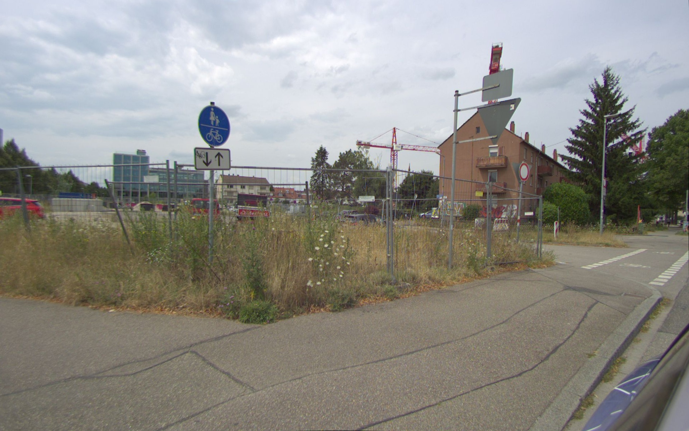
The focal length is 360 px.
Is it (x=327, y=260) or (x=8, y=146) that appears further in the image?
(x=8, y=146)

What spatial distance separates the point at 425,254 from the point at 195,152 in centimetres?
463

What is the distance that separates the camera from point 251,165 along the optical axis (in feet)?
18.7

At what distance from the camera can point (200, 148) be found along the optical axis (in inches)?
208

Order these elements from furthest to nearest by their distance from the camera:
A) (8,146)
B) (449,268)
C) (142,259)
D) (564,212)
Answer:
(8,146) → (564,212) → (449,268) → (142,259)

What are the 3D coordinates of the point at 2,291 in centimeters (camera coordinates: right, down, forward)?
(-494, 113, 522)

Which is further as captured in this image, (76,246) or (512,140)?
(512,140)

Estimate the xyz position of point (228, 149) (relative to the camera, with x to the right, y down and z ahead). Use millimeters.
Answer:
(-1774, -933, 5640)

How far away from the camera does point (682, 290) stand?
7408 millimetres

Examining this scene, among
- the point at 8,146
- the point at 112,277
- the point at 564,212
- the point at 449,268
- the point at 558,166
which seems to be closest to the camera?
the point at 112,277

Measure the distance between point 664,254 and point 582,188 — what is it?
2836 centimetres

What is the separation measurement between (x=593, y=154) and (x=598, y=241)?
27.3 metres

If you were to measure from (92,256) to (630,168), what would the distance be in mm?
51761

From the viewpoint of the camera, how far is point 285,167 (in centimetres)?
580

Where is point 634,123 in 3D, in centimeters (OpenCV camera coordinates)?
(3350, -960, 4049)

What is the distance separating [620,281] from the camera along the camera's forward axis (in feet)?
26.1

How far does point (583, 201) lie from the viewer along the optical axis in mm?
39120

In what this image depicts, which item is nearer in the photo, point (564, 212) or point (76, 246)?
point (76, 246)

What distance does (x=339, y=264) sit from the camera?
635 cm

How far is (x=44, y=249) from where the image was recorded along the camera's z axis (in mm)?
6072

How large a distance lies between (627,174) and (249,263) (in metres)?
48.9

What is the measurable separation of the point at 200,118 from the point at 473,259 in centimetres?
588

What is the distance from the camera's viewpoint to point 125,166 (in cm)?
590
